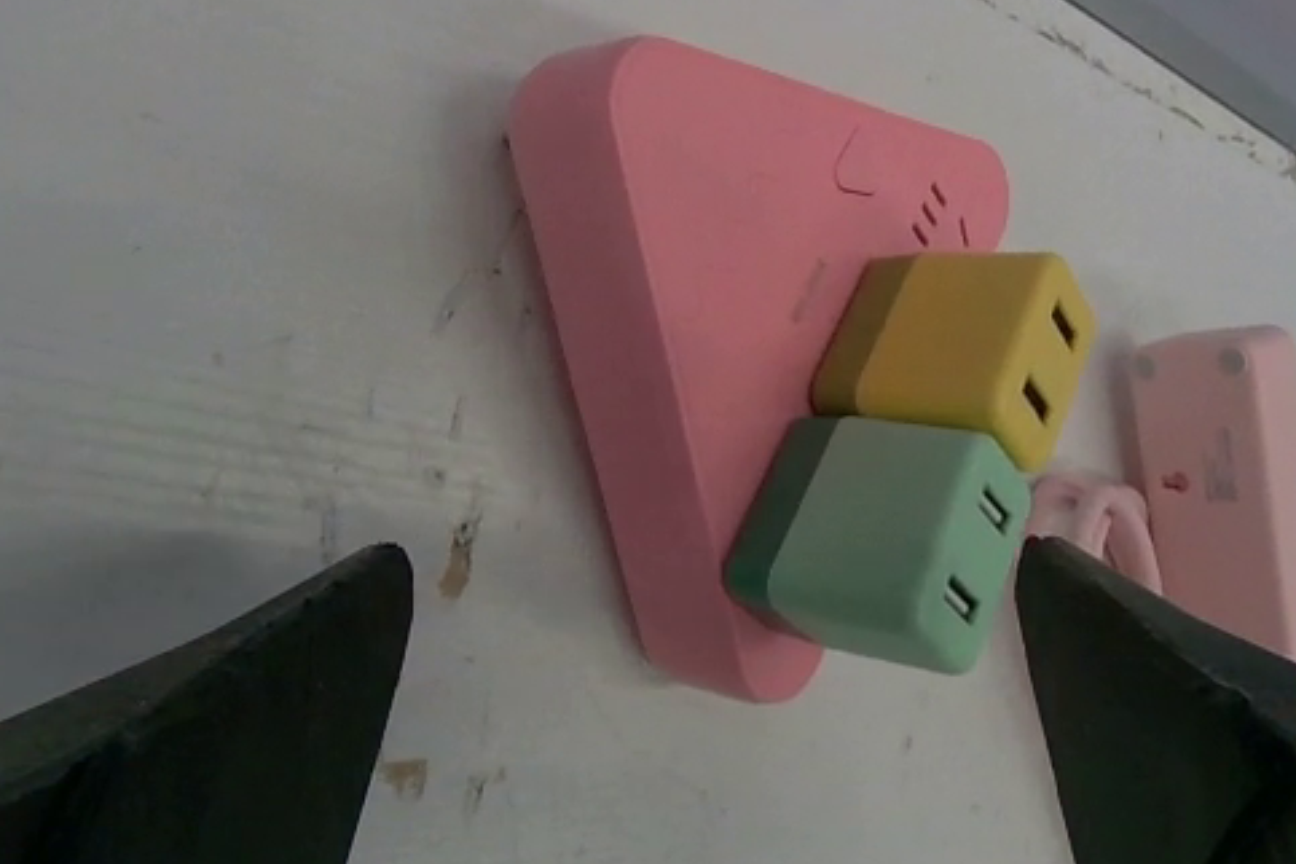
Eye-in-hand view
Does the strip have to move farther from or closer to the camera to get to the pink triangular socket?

closer

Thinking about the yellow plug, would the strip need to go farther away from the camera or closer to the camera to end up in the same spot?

closer

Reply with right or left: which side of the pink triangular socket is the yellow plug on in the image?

right

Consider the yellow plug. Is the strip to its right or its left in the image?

right

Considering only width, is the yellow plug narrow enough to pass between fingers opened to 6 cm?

Yep

